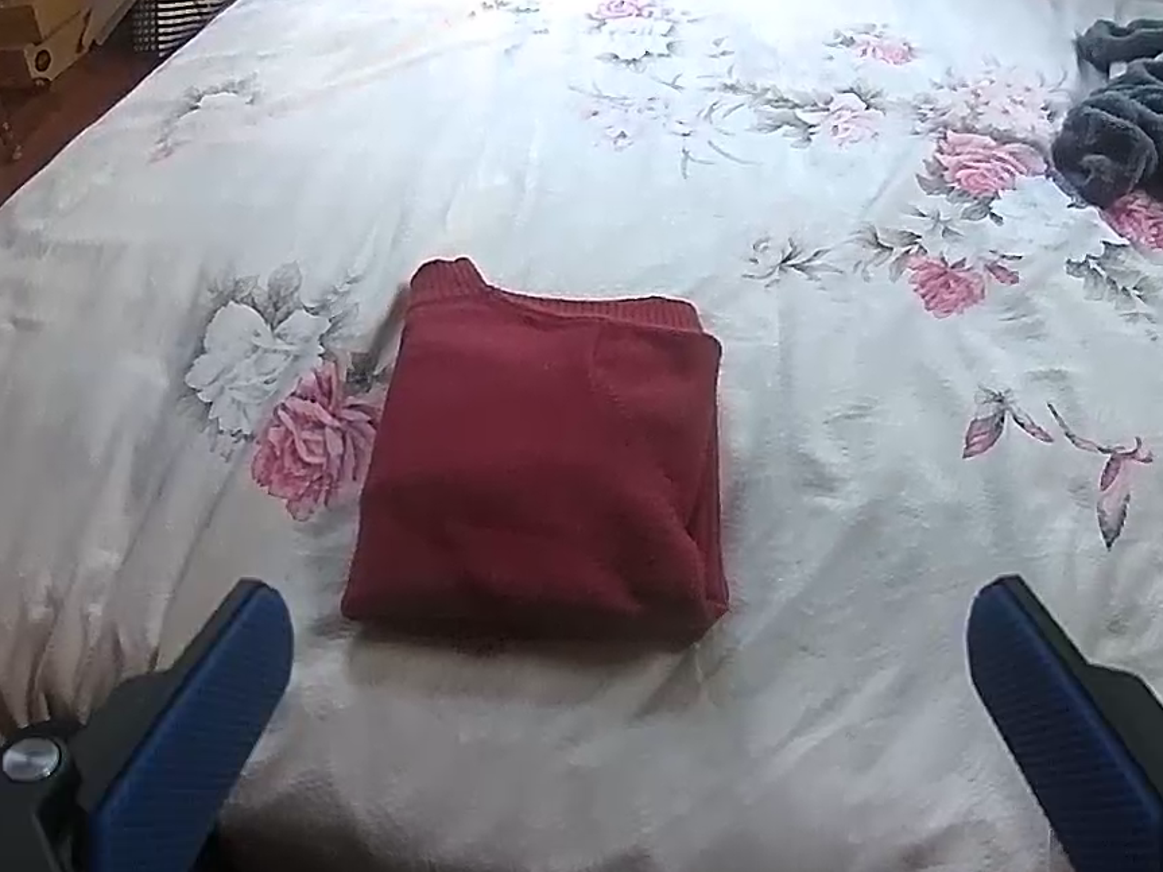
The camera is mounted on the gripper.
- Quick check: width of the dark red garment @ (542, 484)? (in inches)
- 9.3 inches
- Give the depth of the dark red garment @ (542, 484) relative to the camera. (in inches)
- 20.8 inches
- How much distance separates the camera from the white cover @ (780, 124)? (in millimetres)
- 974 millimetres
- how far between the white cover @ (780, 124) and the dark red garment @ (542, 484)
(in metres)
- 0.628 metres
